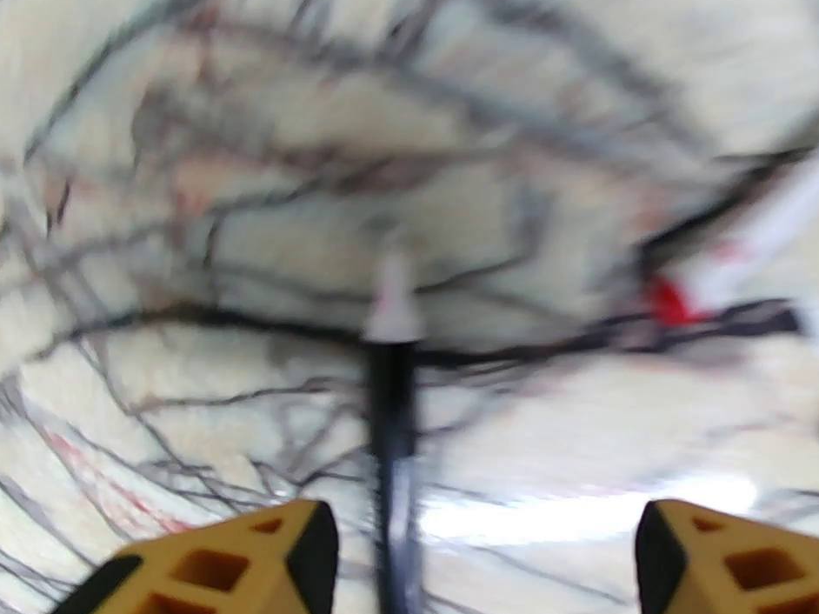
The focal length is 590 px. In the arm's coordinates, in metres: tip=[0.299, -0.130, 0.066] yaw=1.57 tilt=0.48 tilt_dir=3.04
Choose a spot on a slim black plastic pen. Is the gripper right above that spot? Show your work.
Slim black plastic pen: at (394, 474)
Going straight down, the gripper lands at: (447, 410)
Gap right in the image: about -0.015 m
Gap up in the image: about -0.014 m
Image right, in the arm's axes = (cos(yaw), sin(yaw)) = (cos(1.57), sin(1.57)) = (0.001, 1.000)
Image up, in the arm's axes = (-sin(yaw), cos(yaw)) = (-1.000, 0.001)
Move = gap right * image right + gap up * image up = -0.015 * (0.001, 1.000) + (-0.014) * (-1.000, 0.001) = (0.014, -0.015) m
Target = tip + move = (0.299, -0.130) + (0.014, -0.015) = (0.313, -0.145) m
Distance to move = sqrt(0.014^2 + (-0.015)^2) = 0.021 m
Lined up (within 0.02 m)? 0.021 >= 0.02, so no
